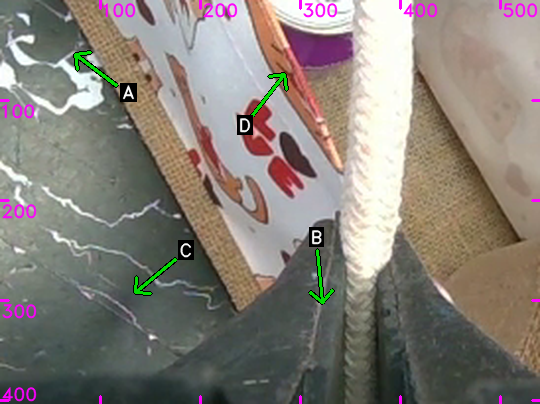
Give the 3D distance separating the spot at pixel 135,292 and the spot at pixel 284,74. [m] 0.156 m
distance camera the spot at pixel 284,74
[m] 0.181 m
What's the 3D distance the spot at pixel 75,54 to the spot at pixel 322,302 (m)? 0.237 m
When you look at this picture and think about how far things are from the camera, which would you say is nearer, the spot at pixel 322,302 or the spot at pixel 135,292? the spot at pixel 322,302
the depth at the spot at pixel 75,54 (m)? 0.313 m
